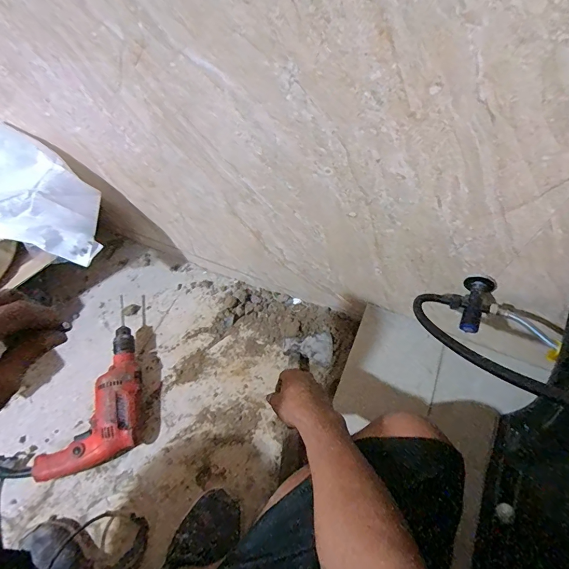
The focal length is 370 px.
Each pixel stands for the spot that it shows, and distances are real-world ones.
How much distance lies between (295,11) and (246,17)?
5.7cm

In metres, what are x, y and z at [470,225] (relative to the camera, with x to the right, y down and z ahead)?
(0.258, -0.082, 0.505)

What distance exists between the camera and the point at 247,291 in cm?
89.5

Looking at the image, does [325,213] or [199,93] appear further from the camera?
[325,213]

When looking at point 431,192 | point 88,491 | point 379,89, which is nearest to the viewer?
point 379,89

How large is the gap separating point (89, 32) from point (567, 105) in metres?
0.575

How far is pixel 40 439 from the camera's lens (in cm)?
74.7

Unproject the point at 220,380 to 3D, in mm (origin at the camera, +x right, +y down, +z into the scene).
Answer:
(-133, 201, 799)

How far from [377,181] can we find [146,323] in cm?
60.4

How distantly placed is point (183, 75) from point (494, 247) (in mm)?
489

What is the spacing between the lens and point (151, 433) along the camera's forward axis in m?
0.750

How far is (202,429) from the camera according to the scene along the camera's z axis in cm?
75.3

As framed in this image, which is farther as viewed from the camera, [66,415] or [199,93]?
[66,415]

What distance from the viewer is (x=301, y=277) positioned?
78.1cm

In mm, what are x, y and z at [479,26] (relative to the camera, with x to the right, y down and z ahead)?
(177, -235, 328)

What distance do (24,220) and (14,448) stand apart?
425 millimetres

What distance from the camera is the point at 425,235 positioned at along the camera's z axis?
556 mm

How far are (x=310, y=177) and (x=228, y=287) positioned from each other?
1.415ft

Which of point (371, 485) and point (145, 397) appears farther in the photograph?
point (145, 397)

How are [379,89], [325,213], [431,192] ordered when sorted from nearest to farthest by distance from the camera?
1. [379,89]
2. [431,192]
3. [325,213]

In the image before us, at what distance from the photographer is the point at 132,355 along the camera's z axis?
0.775m

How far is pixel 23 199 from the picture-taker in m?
0.695

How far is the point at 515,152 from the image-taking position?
39.9cm
